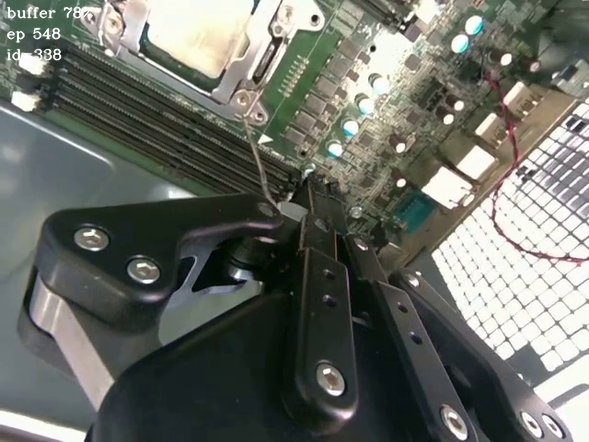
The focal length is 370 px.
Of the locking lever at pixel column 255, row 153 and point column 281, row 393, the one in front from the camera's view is point column 281, row 393.
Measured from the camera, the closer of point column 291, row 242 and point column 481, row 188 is point column 291, row 242.
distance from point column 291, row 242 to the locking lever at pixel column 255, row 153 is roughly 11 cm
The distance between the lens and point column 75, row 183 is 19 cm.
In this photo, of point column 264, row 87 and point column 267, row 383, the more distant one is point column 264, row 87.
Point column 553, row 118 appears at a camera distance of 17 cm.
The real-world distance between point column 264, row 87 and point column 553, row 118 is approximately 14 cm.
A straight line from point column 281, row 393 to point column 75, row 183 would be 17 cm long.
